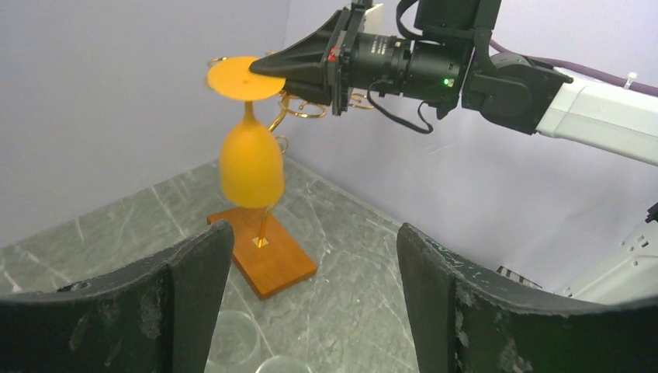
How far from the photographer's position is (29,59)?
0.451 metres

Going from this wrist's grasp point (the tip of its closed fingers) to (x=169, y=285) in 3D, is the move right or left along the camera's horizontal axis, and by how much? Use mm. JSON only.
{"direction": "left", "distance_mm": 36}

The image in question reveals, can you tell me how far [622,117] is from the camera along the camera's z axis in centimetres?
29.6

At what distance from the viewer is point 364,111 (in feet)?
2.654

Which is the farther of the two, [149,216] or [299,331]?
[149,216]

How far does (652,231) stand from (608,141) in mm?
135

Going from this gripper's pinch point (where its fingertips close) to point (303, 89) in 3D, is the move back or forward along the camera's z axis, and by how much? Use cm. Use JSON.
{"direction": "forward", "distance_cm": 19.6}

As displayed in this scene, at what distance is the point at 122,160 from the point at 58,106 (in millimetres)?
154

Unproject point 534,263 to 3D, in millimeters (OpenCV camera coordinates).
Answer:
(452, 163, 728)

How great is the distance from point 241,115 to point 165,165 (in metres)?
0.233

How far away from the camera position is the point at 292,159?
0.998m

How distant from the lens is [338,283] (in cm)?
62.9

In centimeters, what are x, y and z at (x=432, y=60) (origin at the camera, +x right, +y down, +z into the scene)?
(9.9, -12.2, 31.7)

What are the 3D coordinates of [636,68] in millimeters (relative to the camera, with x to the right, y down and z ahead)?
(485, -188, 521)

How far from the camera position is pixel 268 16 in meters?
0.771

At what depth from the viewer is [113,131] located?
597mm

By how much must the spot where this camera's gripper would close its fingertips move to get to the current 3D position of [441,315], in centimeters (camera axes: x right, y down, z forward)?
(3.7, 1.7, -5.8)

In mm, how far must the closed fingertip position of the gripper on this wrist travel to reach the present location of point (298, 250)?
509

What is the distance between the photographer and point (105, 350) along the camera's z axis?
0.064 metres

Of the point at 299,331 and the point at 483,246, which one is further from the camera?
the point at 483,246

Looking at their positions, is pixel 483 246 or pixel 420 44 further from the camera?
pixel 483 246

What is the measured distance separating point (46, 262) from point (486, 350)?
67.0 centimetres

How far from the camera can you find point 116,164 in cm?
63.1

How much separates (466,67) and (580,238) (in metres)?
0.549

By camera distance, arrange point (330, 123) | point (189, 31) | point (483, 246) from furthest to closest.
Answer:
1. point (330, 123)
2. point (483, 246)
3. point (189, 31)

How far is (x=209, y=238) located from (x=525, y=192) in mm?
717

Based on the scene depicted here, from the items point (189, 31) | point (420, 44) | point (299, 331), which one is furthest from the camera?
point (189, 31)
